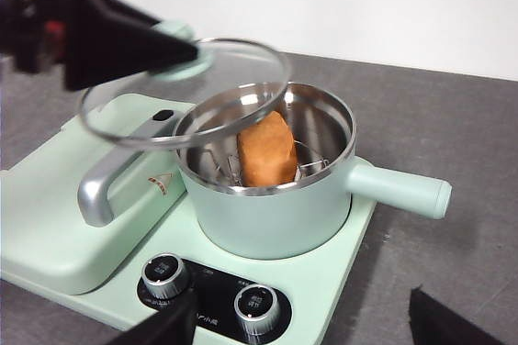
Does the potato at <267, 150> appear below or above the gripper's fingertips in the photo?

above

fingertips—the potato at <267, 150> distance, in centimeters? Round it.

23 centimetres

